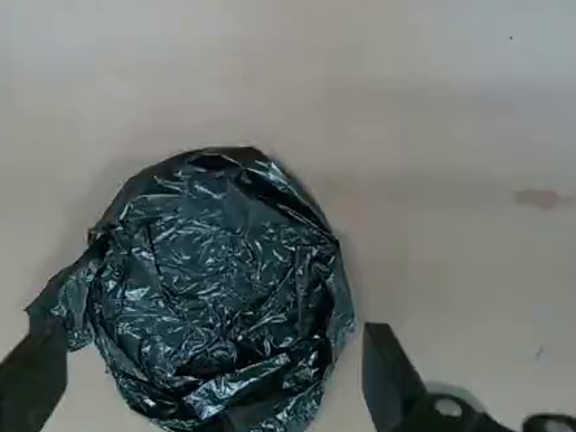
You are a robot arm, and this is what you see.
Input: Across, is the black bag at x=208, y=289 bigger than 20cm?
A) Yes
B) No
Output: A
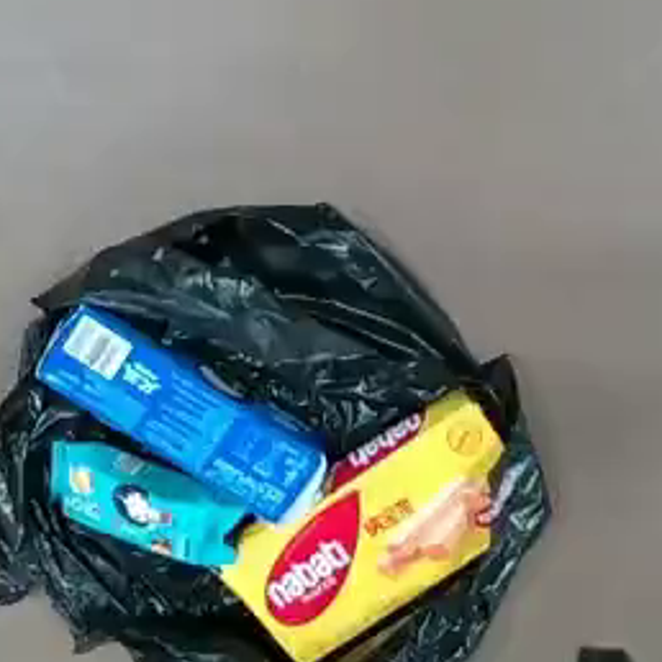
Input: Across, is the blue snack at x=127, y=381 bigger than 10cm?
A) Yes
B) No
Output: B
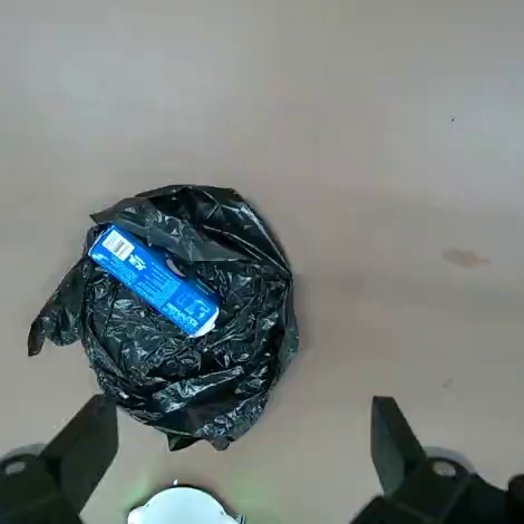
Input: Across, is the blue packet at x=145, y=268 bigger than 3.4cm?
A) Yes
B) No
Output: A
